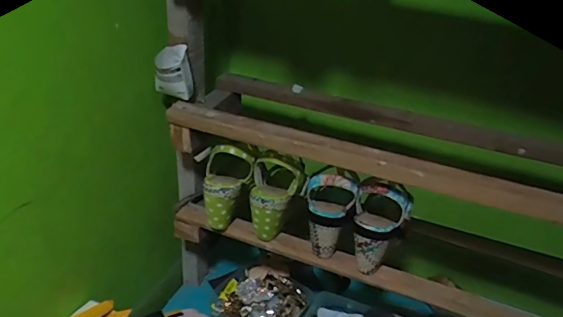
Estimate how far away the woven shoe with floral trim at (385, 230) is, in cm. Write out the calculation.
Edges: (390, 181), (364, 274)
True span parallel to the image plane ~ 14.5 cm
Apparent span = sqrt((390 - 364)**2 + (274 - 181)**2) = 97 px
Focal length ~ 450 px
Distance = focal length * true span / apparent span = 450 * 14.5 / 97 = 67.3 cm
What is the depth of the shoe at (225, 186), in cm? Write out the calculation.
Edges: (237, 146), (211, 228)
True span parallel to the image plane ~ 14.1 cm
Apparent span = sqrt((237 - 211)**2 + (228 - 146)**2) = 86 px
Distance = focal length * true span / apparent span = 450 * 14.1 / 86 = 73.8 cm
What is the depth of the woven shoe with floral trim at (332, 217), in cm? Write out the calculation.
Edges: (345, 169), (315, 255)
True span parallel to the image plane ~ 14.1 cm
Apparent span = sqrt((345 - 315)**2 + (255 - 169)**2) = 91 px
Distance = focal length * true span / apparent span = 450 * 14.1 / 91 = 69.7 cm
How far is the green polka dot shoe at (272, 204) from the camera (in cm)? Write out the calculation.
Edges: (290, 164), (258, 238)
True span parallel to the image plane ~ 13.1 cm
Apparent span = sqrt((290 - 258)**2 + (238 - 164)**2) = 81 px
Distance = focal length * true span / apparent span = 450 * 13.1 / 81 = 72.8 cm
